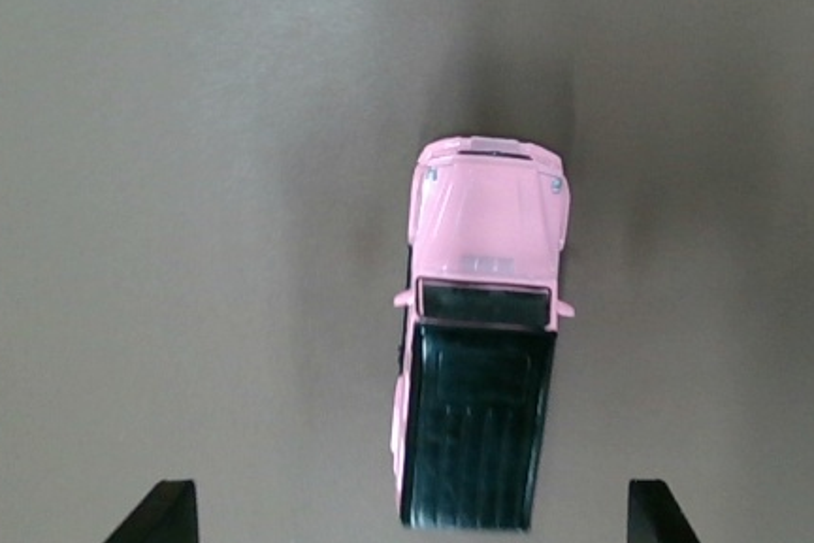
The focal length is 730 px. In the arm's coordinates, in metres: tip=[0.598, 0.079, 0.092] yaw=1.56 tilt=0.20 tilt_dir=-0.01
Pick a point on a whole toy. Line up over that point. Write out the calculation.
Whole toy: pixel (479, 334)
Where the gripper would land: (425, 373)
Gap right in the image ≈ 0.016 m
Gap up in the image ≈ 0.011 m
Image right, in the arm's axes = (cos(yaw), sin(yaw)) = (cos(1.56), sin(1.56)) = (0.011, 1.000)
Image up, in the arm's axes = (-sin(yaw), cos(yaw)) = (-1.000, 0.011)
Move = gap right · image right + gap up · image up = 0.016 · (0.011, 1.000) + 0.011 · (-1.000, 0.011) = (-0.011, 0.016) m
Goal = tip + move = (0.598, 0.079) + (-0.011, 0.016) = (0.587, 0.095) m
Distance to move = √((-0.011)² + 0.016²) = 0.019 m
Lined up before the move (within 0.02 m)? 0.019 < 0.02, so yes
